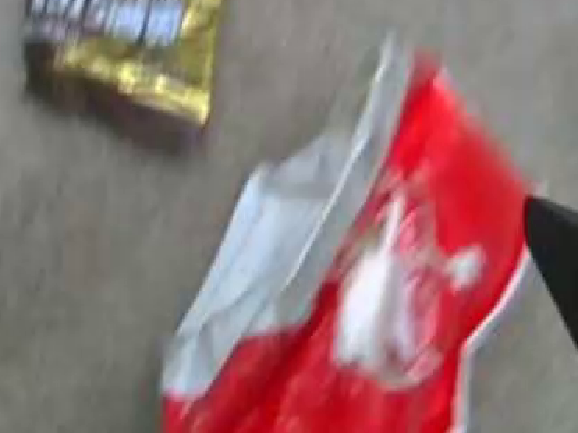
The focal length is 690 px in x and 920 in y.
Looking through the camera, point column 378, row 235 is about 8.6 inches away.
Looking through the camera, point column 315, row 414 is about 7.7 inches away.
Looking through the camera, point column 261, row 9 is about 11.5 inches away.
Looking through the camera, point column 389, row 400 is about 8.2 inches away.
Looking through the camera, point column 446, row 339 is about 8.8 inches away.
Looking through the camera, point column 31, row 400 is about 8.1 inches away.
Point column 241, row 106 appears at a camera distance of 10.6 inches.
